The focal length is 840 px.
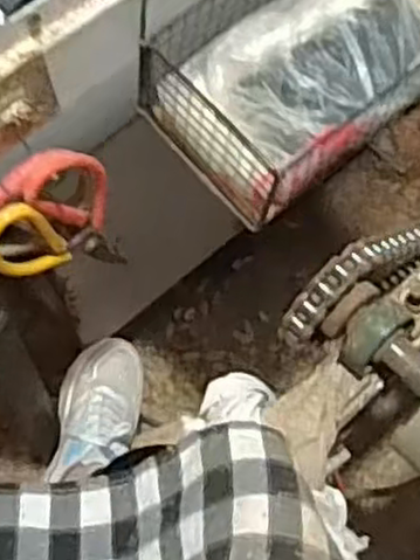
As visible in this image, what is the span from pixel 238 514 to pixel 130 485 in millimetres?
118

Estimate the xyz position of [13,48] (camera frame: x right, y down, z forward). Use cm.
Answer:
(-11.6, -13.6, 48.9)

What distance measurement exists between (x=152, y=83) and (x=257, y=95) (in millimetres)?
79

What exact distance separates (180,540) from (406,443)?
0.598 feet

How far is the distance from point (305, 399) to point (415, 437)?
9.6 cm

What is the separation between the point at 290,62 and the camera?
2.041 feet

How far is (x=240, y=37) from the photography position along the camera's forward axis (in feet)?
2.071

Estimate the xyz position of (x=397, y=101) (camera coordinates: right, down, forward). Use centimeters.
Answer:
(13.5, -13.0, 61.9)

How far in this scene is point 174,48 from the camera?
1.930 feet

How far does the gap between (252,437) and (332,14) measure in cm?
32.7

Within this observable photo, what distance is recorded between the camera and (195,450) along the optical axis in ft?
1.979

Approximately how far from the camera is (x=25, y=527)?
615 mm

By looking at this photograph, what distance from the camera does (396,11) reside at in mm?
647

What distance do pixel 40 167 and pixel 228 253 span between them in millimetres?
861

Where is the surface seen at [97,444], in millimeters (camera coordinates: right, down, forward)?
(-120, 176, 898)

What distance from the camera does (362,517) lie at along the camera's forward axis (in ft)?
4.121

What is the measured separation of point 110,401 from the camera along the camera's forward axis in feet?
3.136

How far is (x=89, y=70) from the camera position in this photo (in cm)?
54.9
